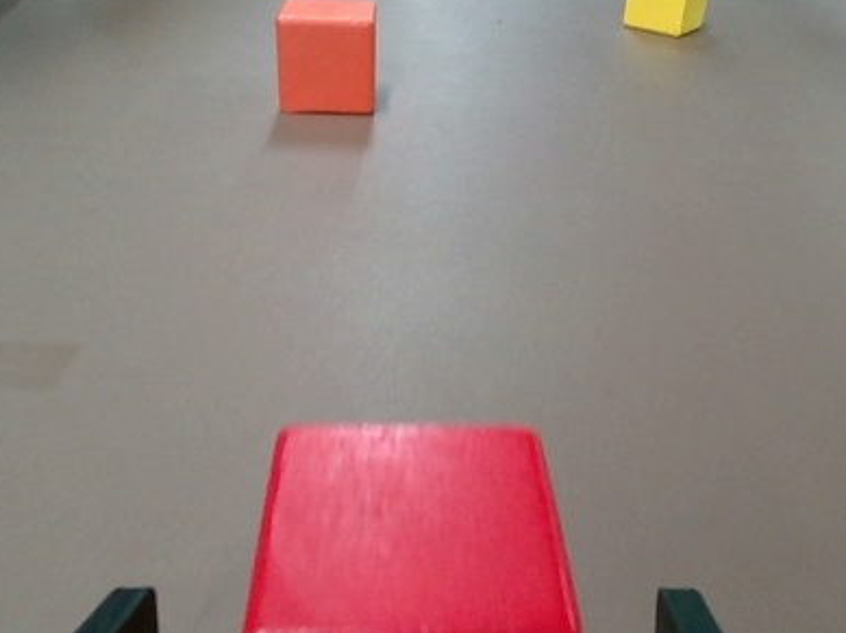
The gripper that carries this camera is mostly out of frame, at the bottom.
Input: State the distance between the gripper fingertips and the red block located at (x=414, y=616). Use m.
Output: 0.043 meters
